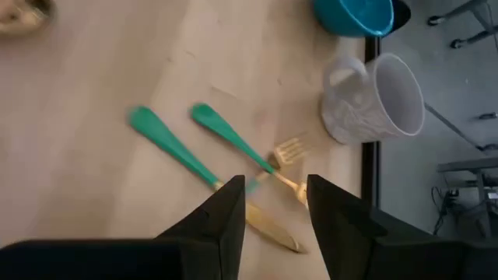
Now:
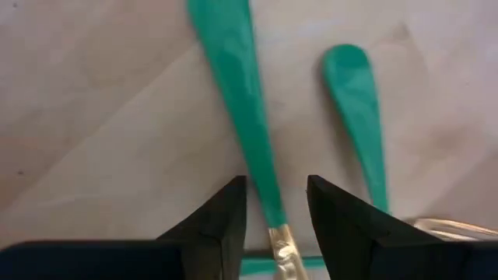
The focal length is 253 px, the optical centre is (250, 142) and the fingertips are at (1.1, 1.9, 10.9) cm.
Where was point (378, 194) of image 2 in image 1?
[250, 152]
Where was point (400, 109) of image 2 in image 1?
[233, 115]
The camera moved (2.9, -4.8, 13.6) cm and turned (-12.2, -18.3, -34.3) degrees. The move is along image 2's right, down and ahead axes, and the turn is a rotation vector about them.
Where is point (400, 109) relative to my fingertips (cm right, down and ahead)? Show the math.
Match in image 1: (233, 115)
Lens distortion: small
With the camera's turn undone = (233, 115) rotated by (12.2, 18.3, 34.3) degrees = (349, 79)
Shift in x = 349 - 400 = -51 px
Pixels from centre = 349 - 250 = 99 px
Depth = (focal length · move right - pixels from centre · move ahead) / shift = (253 · 2.9 - 99 · 13.6) / (-51) = (733.7 - 1346.4) / (-51) = -612.7 / (-51) = 12.0 cm
Right of the camera = (x - centre x) · depth / focal length = (400 - 250) · 12.0 / 253 = 7.1 cm
Down from the camera = (y - centre y) · depth / focal length = (109 - 142) · 12.0 / 253 = -1.6 cm
From the fingertips = (right, down, depth) - fingertips = (7.1, -1.6, 12.0) - (1.1, 1.9, 10.9) = (6.0, -3.5, 1.1) cm
Would the fingertips close on that exact spot? no
